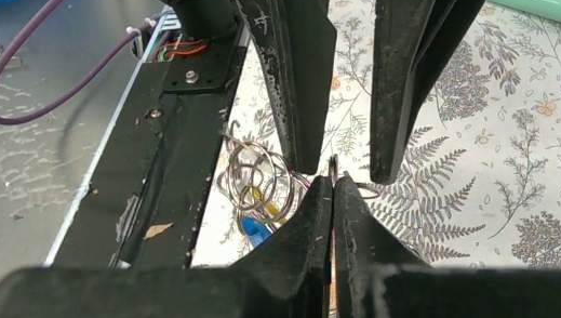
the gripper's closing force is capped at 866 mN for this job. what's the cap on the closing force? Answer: 866 mN
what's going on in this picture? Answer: a black robot gripper is closing in on a tangle of metal rings with some blue and yellow bits, lying on a cloth printed with leaves and flowers.
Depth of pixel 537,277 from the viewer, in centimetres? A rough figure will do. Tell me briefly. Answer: Pixel 537,277 appears at a camera distance of 3 centimeters.
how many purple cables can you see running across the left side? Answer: just one
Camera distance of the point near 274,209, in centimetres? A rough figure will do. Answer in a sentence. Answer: The estimated depth of the point near 274,209 from the camera is 40 centimeters.
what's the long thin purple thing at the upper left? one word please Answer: cable
